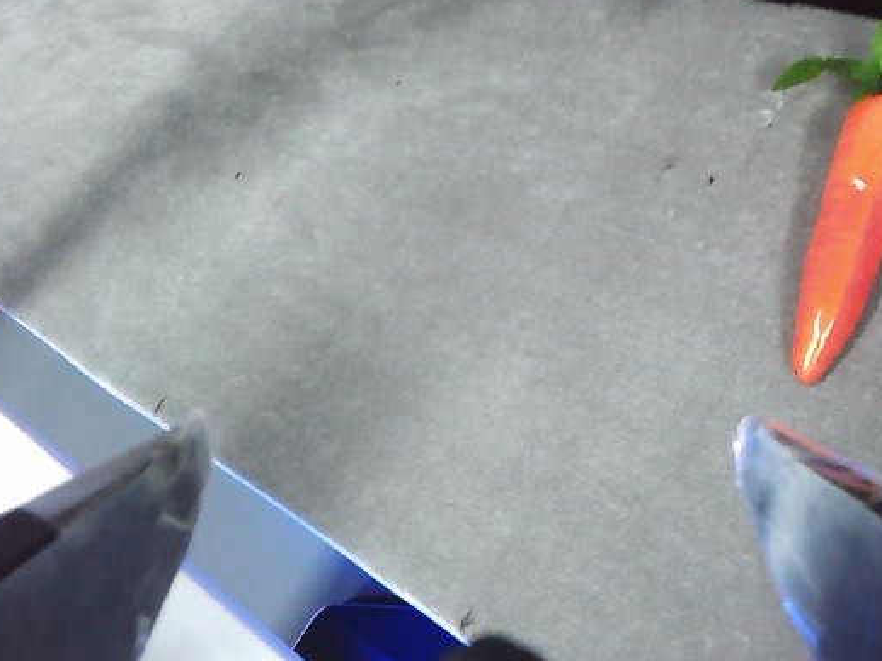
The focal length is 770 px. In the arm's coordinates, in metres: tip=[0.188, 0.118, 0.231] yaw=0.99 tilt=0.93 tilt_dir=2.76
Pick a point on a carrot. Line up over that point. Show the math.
Carrot: pixel (859, 225)
Spot straight below the gripper: (611, 622)
Gap right in the image ~ 0.123 m
Gap up in the image ~ 0.153 m
Image right, in the arm's axes = (cos(yaw), sin(yaw)) = (cos(0.99), sin(0.99)) = (0.549, 0.836)
Image up, in the arm's axes = (-sin(yaw), cos(yaw)) = (-0.836, 0.549)
Move = gap right * image right + gap up * image up = 0.123 * (0.549, 0.836) + 0.153 * (-0.836, 0.549) = (-0.060, 0.187) m
New position = tip + move = (0.188, 0.118) + (-0.060, 0.187) = (0.128, 0.305) m
Distance to move = sqrt((-0.060)**2 + 0.187**2) = 0.196 m
Lined up already (within 0.02 m)? 0.196 >= 0.02, so no
